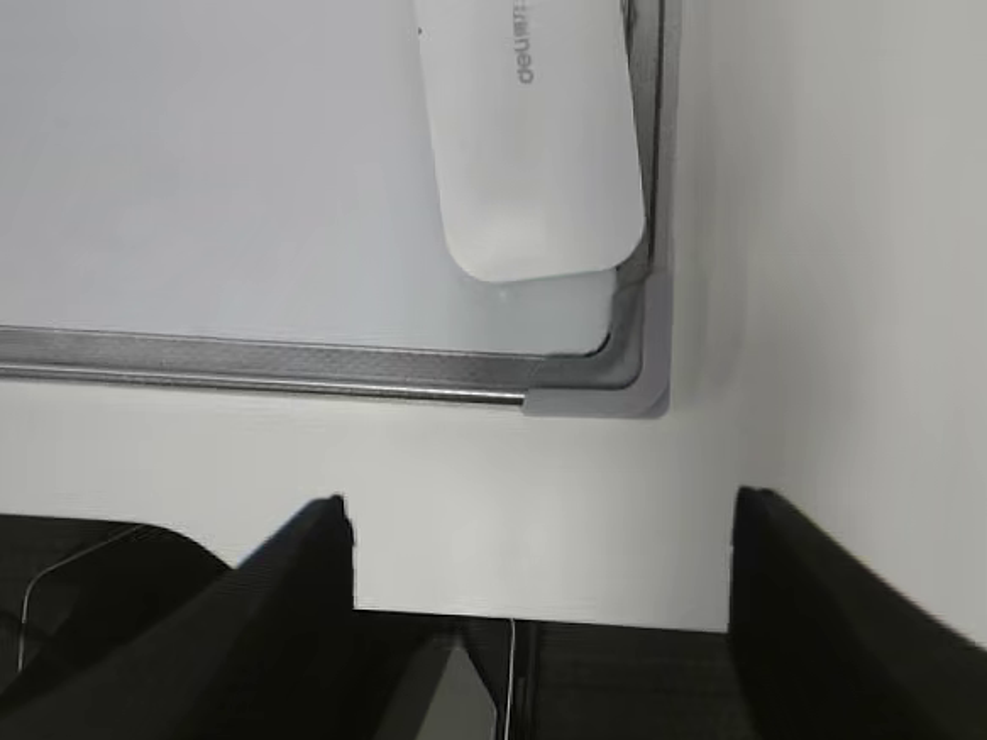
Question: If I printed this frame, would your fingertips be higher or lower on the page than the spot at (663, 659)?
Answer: In the frame, the fingertips appear higher than the spot at (663, 659).

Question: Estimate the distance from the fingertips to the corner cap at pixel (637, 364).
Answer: About 0.156 meters from the corner cap at pixel (637, 364).

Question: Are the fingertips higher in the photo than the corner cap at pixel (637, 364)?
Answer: No.

